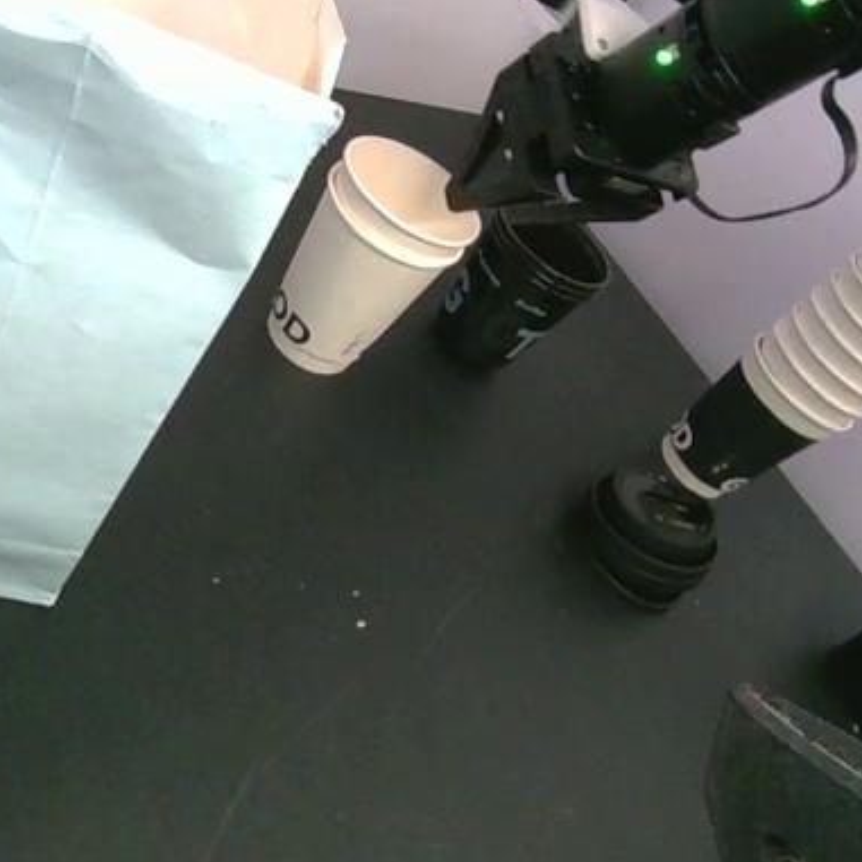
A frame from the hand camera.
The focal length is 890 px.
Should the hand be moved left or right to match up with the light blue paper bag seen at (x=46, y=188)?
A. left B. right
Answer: A.
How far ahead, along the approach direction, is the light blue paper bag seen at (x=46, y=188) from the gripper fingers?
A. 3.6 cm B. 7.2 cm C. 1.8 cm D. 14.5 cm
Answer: D.
